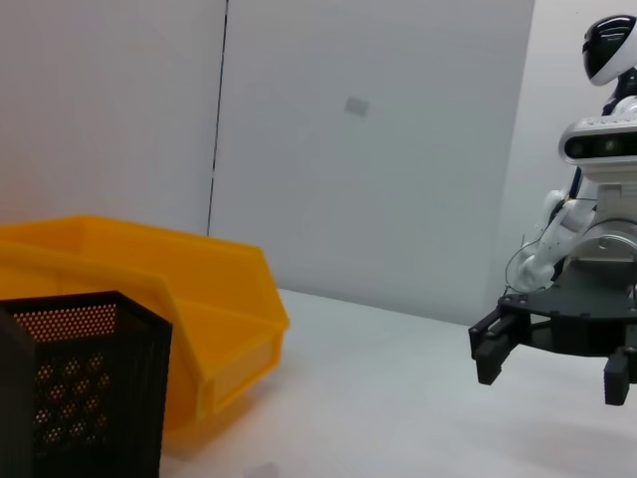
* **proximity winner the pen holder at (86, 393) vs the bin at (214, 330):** The pen holder
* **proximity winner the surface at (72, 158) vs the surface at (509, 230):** The surface at (72, 158)
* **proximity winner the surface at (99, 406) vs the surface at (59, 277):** The surface at (99, 406)
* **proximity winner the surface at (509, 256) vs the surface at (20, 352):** The surface at (20, 352)
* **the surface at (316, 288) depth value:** 86.0 cm
